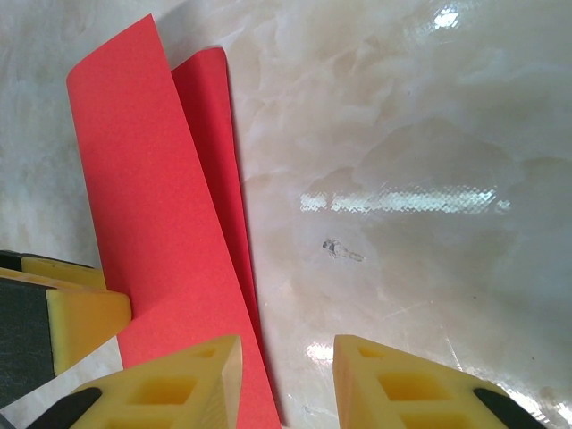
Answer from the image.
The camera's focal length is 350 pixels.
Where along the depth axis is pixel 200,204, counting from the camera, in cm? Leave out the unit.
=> 15.6
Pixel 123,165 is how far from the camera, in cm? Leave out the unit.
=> 17.5
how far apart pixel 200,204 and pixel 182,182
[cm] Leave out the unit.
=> 1.4
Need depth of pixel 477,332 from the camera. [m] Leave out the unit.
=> 0.106
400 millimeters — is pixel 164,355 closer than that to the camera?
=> yes
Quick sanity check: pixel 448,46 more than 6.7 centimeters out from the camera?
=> yes
